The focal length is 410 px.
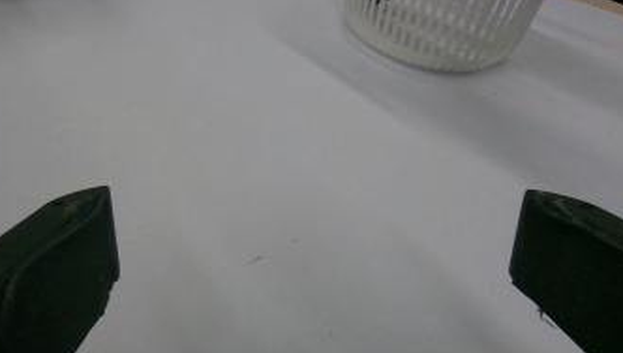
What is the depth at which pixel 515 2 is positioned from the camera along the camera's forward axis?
245mm

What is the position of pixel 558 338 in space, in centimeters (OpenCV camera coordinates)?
(9.1, 6.0, 15.9)

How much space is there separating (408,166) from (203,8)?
22.0cm

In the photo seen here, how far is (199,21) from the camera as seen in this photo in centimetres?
31.0

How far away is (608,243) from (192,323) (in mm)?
130

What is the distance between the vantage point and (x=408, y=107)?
9.89 inches

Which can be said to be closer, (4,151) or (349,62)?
(4,151)

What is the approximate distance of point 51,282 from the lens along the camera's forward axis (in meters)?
0.062

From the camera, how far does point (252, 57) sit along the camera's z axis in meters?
0.280

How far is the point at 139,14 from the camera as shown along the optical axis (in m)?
0.312

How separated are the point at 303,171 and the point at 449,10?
0.133 m

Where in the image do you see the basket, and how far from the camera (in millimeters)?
(445, 2), 244 millimeters

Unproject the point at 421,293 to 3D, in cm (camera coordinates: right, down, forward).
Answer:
(4.3, 4.7, 16.7)

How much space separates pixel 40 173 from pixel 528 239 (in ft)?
0.685

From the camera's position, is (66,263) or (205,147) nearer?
(66,263)

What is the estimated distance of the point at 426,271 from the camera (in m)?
0.174

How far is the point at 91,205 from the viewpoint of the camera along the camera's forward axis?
0.076 m

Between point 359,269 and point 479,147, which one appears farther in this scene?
point 479,147
